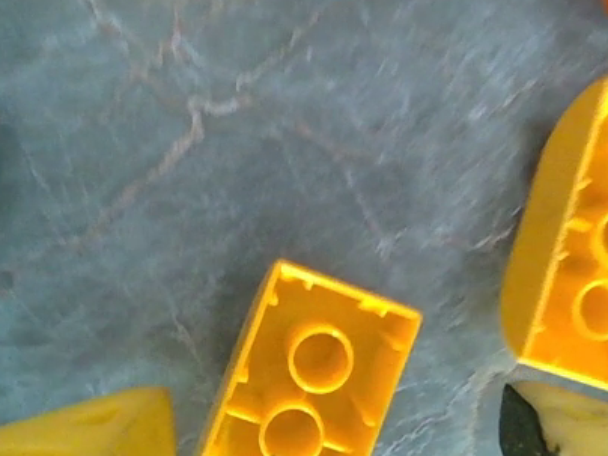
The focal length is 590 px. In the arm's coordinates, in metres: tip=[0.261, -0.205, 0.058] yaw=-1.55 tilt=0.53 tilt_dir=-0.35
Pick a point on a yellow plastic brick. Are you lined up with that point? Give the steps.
Yellow plastic brick: at (324, 345)
Spot straight below the gripper: (309, 375)
Error right in the image ≈ 0.004 m
Error up in the image ≈ 0.005 m
Image right, in the arm's axes = (cos(yaw), sin(yaw)) = (cos(-1.55), sin(-1.55)) = (0.021, -1.000)
Image up, in the arm's axes = (-sin(yaw), cos(yaw)) = (1.000, 0.021)
Move = error right × image right + error up × image up = 0.004 × (0.021, -1.000) + 0.005 × (1.000, 0.021) = (0.005, -0.004) m
Goal = tip + move = (0.261, -0.205) + (0.005, -0.004) = (0.266, -0.209) m
Length of the move = √(0.005² + (-0.004)²) = 0.006 m
Lined up (within 0.02 m)? 0.006 < 0.02, so yes
